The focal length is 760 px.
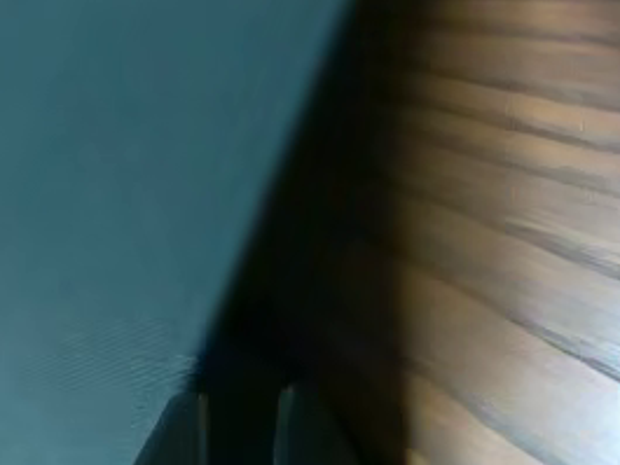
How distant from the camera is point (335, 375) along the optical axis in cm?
18.8

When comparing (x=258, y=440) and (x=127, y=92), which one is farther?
(x=258, y=440)

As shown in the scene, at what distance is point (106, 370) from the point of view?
0.130 m

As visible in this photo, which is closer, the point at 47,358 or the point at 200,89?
the point at 200,89

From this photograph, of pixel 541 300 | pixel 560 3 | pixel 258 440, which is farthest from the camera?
pixel 258 440

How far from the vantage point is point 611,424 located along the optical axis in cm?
12.8

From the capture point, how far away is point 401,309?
0.161 metres

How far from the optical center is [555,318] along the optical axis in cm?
13.0

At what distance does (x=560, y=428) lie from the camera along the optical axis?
0.137 m

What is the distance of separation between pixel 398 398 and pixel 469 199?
0.054 metres

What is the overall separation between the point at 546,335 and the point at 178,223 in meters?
0.063

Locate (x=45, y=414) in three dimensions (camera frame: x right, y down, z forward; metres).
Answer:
(-0.051, 0.035, 0.143)

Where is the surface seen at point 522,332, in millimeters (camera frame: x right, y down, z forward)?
(35, 17, 137)

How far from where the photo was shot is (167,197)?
0.125m

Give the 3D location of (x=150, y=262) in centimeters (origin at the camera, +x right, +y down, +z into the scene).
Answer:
(-2.7, 0.5, 12.6)

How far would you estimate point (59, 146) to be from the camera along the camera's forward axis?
0.507ft

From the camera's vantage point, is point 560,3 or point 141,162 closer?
point 560,3

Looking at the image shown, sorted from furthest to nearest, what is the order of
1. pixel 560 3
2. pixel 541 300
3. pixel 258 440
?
pixel 258 440
pixel 541 300
pixel 560 3

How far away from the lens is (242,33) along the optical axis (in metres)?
0.117

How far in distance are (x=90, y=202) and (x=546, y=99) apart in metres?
0.082

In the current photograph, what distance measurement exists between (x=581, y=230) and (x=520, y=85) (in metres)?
0.024

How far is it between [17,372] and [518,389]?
0.318ft

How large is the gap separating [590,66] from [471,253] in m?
0.041
